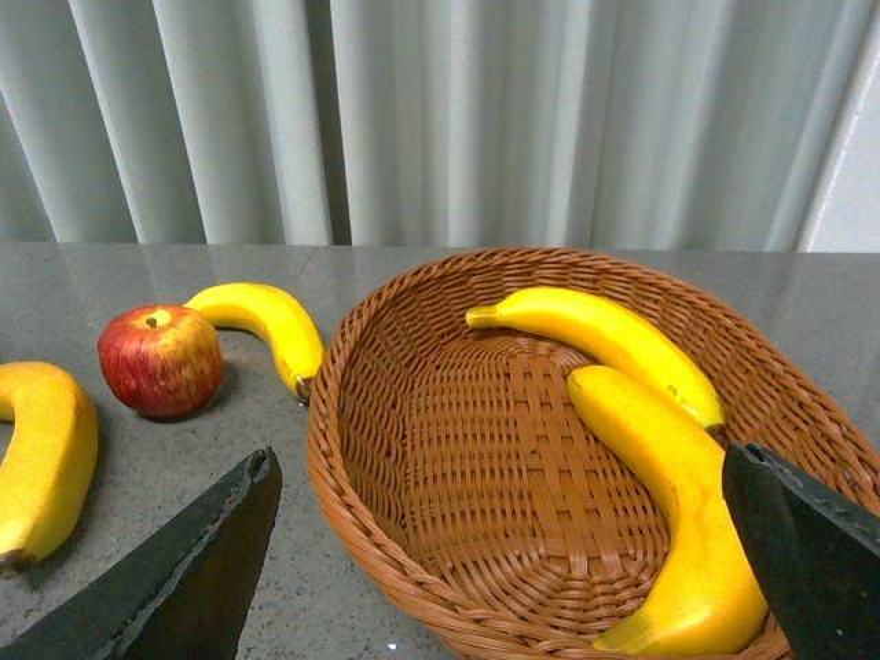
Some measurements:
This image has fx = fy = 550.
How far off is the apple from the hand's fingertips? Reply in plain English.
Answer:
The straight-line distance between the gripper tips and the apple is 0.29 metres.
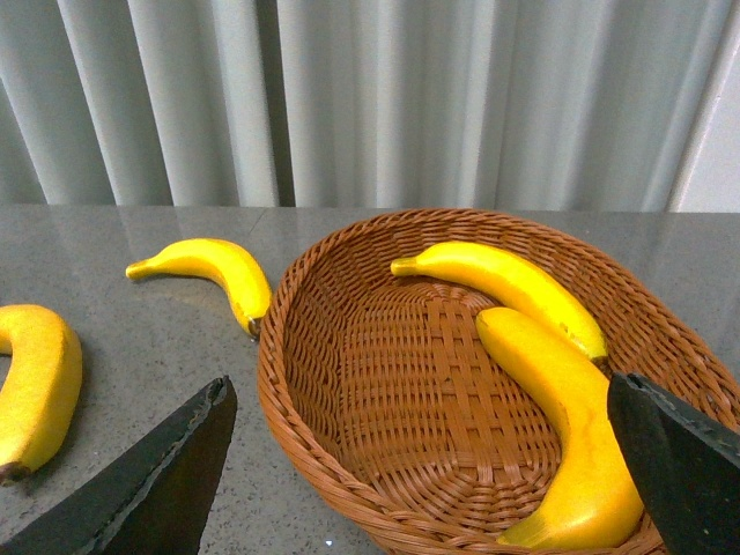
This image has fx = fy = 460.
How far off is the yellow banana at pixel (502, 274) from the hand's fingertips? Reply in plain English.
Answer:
The straight-line distance between the gripper tips and the yellow banana at pixel (502, 274) is 0.30 metres.
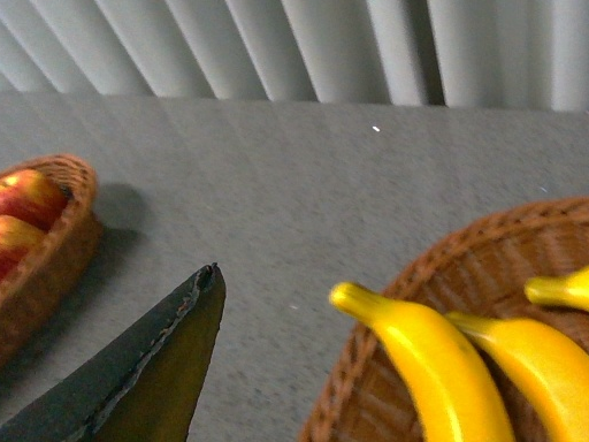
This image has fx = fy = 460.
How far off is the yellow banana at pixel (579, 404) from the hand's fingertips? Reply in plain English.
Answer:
The straight-line distance between the gripper tips and the yellow banana at pixel (579, 404) is 0.14 metres.
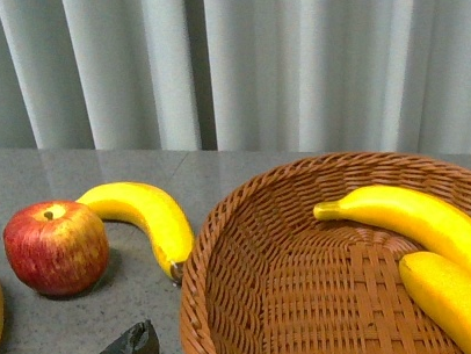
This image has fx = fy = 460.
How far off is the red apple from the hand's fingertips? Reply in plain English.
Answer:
The straight-line distance between the gripper tips and the red apple is 0.29 metres.
